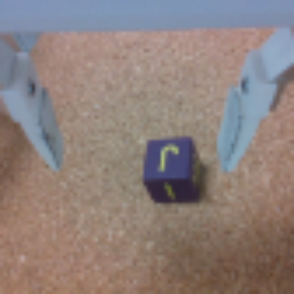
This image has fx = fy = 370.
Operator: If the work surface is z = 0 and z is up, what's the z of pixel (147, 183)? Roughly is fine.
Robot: 3 centimetres
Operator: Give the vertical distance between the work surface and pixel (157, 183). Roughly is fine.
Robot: 3 centimetres
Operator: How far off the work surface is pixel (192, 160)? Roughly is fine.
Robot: 3 centimetres
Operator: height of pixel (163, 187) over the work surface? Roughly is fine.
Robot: 2 centimetres
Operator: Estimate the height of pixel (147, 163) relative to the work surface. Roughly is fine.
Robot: 3 centimetres
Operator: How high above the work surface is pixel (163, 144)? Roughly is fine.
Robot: 3 centimetres
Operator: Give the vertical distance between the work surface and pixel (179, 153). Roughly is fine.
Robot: 3 centimetres
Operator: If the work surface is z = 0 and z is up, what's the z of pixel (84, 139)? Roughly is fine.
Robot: 0 centimetres
